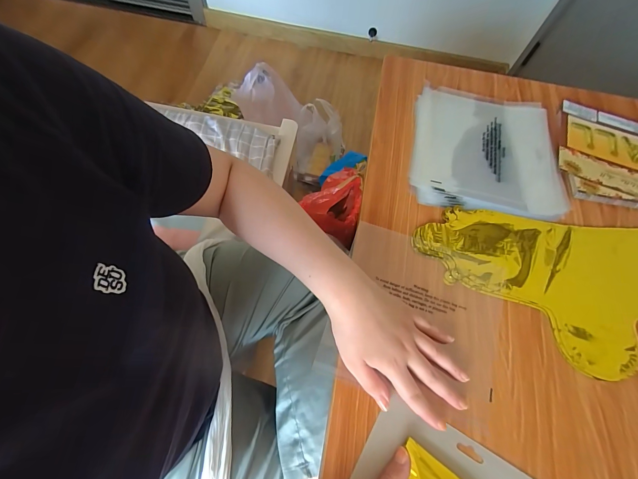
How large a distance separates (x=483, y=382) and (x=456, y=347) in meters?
0.045

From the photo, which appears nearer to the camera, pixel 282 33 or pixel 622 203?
pixel 622 203

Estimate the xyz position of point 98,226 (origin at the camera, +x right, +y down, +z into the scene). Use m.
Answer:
(-0.154, -0.009, 0.209)

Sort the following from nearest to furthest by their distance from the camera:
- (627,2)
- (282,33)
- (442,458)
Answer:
(442,458) < (627,2) < (282,33)

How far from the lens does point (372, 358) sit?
305 millimetres

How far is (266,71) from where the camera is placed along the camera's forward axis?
1.203 m

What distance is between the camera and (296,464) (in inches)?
17.60

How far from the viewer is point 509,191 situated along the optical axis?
1.404 ft

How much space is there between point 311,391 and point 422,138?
1.393ft

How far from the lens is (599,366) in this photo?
0.341 meters

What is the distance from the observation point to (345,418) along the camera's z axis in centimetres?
31.3

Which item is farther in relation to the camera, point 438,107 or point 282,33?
point 282,33

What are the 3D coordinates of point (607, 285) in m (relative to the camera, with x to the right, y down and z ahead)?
(0.371, 0.058, 0.383)

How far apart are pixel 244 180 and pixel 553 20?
5.153ft

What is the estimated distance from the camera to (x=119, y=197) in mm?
223

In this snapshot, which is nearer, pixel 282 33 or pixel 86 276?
pixel 86 276

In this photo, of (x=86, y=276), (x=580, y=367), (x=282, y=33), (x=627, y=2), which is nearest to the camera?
(x=86, y=276)

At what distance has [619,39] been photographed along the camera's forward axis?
112.6 centimetres

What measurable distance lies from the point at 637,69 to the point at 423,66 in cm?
125.5

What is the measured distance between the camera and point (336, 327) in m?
0.313

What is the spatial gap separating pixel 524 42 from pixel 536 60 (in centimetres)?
12.5

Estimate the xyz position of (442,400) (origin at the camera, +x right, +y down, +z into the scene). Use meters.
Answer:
(0.132, 0.172, 0.320)

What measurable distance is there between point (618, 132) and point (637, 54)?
109.0 cm
